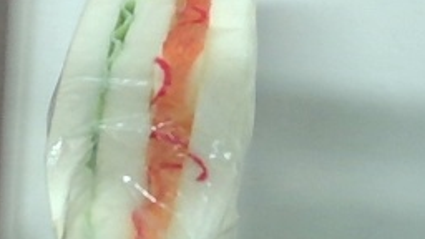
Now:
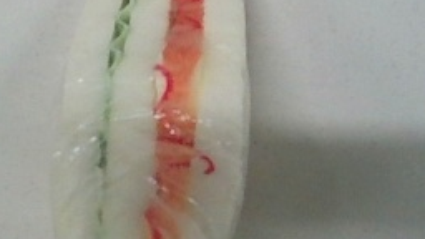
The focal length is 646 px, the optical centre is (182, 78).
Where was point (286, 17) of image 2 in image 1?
out of view
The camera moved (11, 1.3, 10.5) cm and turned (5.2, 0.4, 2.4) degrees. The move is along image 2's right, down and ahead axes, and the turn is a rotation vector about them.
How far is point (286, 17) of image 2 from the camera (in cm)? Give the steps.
In image 1: out of view, so can't triangulate
Estimated depth: about 22.0 cm
